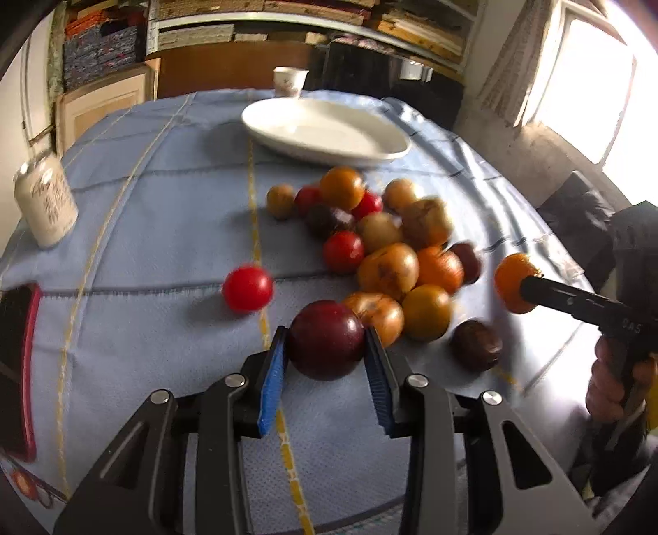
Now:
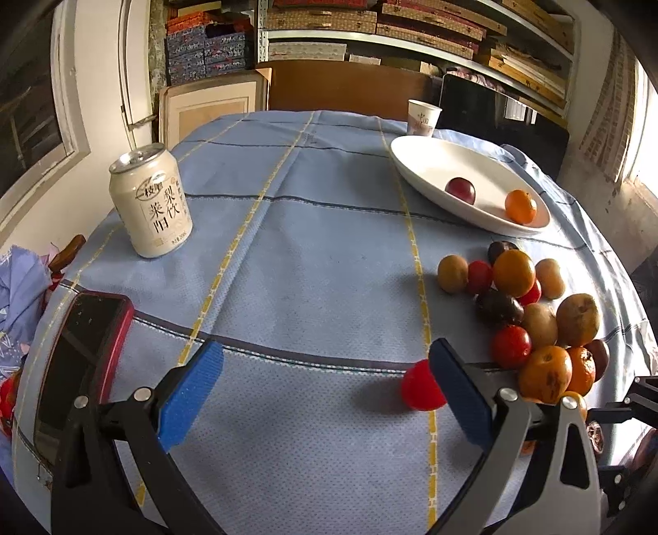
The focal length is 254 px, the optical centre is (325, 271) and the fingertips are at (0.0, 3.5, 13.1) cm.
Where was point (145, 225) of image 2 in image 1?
[41, 218]
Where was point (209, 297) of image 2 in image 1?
[90, 262]
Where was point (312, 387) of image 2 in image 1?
[158, 309]
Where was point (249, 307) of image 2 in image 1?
[117, 262]
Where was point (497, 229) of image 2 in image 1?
[342, 163]
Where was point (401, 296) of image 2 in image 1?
[236, 228]
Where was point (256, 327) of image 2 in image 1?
[121, 275]
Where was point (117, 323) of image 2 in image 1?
[31, 304]
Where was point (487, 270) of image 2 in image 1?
[314, 192]
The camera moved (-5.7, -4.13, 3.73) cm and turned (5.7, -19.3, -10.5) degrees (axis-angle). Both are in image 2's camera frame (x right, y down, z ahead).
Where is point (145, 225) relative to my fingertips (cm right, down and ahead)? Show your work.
In image 1: (41, 218)
Lens distortion: too large to triangulate
Depth ≈ 16.6 cm
Right of the camera ≈ -14.7 cm
Down from the camera ≈ -3.7 cm
From the fingertips = (right, down, depth) - fingertips = (-14.7, -3.7, 16.6) - (0.0, 3.5, 13.1) = (-14.7, -7.2, 3.5) cm
Between the fingers? no
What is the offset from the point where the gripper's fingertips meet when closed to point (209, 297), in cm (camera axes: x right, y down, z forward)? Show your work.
In image 1: (90, 262)
Lens distortion: too large to triangulate
Depth ≈ 17.3 cm
Right of the camera ≈ -8.5 cm
Down from the camera ≈ 2.0 cm
From the fingertips = (right, down, depth) - fingertips = (-8.5, 2.0, 17.3) - (0.0, 3.5, 13.1) = (-8.5, -1.5, 4.2) cm
Between the fingers? no
